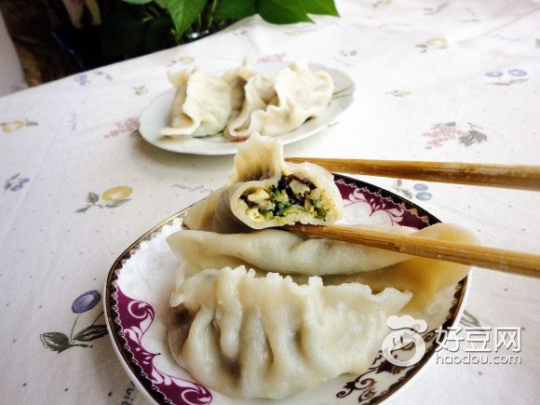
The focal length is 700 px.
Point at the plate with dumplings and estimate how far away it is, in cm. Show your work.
Pixel: (245, 105)
Edges: (141, 122), (353, 88)
Apparent size = sqrt((353 - 141)^2 + (122 - 88)^2) = 215 px
Actual size ≈ 16.0 cm
Depth = focal length * actual size / apparent size = 700 * 16.0 / 215 = 52.1 cm
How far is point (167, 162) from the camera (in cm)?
48.7
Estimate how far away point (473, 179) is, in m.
0.297
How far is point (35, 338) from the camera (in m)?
0.347
